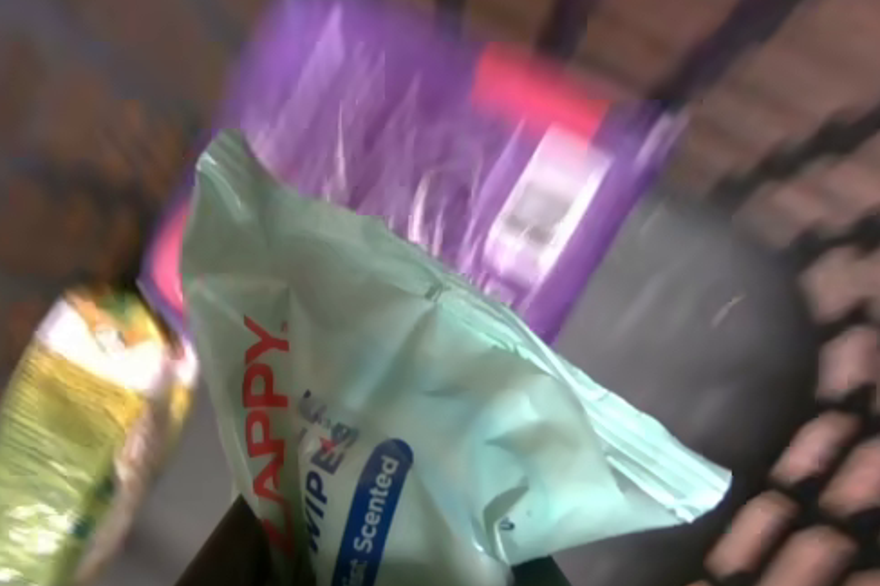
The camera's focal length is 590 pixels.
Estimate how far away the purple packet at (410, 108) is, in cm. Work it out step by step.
True span: about 11.6 cm
Edges: (266, 22), (615, 231)
Span in pixels = sqrt((615 - 266)^2 + (231 - 22)^2) = 407 px
Distance = focal length * true span / span in pixels = 590 * 11.6 / 407 = 16.8 cm
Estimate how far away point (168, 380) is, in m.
0.206
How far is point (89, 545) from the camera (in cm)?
20.6
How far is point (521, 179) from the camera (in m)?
0.156
